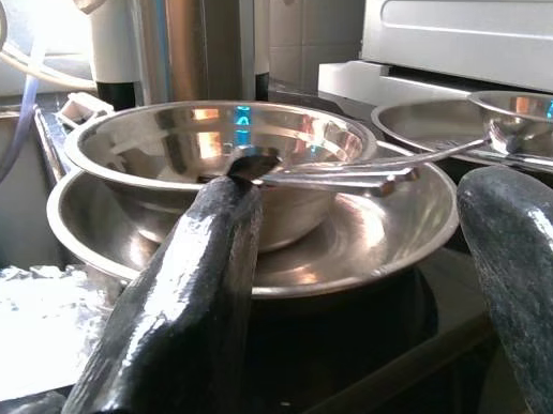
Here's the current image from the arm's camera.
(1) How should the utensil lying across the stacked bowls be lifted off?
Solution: Grip its handle and lift gently
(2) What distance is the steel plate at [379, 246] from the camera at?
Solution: around 0.200m
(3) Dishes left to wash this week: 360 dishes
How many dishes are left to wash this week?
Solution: There are 360 dishes left to wash this week.
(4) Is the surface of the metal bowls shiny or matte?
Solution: Shiny
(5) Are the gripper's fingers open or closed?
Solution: The gripper is open.
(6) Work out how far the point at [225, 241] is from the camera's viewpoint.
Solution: around 0.069m
